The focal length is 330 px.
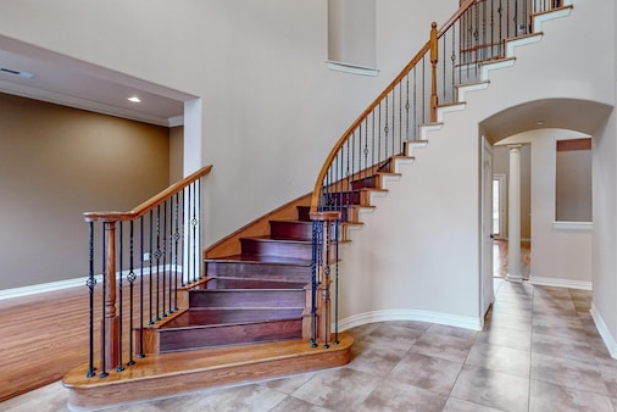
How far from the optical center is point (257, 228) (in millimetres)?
3865

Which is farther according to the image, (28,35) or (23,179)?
(23,179)

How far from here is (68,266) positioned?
5.05 meters

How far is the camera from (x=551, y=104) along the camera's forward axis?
292cm

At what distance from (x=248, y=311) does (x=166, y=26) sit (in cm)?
265

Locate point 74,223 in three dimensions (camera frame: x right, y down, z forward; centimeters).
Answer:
(-336, 25, 509)

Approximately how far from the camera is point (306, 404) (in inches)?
81.8

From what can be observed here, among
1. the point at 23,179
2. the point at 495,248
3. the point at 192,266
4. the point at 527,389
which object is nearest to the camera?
the point at 527,389

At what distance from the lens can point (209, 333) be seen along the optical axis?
264 centimetres

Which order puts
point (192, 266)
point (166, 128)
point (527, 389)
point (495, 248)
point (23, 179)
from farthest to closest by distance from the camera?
1. point (495, 248)
2. point (166, 128)
3. point (23, 179)
4. point (192, 266)
5. point (527, 389)

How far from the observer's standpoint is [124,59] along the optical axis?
2825 millimetres

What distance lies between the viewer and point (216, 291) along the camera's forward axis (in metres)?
2.91

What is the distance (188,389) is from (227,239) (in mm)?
1565

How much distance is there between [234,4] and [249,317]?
3.23 metres

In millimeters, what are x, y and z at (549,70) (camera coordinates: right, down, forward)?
(2159, -1216, 2794)

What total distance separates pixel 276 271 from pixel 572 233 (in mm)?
4449

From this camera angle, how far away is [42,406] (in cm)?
219

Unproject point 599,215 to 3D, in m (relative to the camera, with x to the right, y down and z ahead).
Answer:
(2.96, 0.09, 3.15)

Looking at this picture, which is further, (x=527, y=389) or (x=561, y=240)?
(x=561, y=240)

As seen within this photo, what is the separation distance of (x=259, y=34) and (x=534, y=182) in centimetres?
444

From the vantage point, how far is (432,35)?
11.6 ft

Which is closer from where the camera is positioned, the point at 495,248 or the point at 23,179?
the point at 23,179

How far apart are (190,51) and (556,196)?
534 centimetres
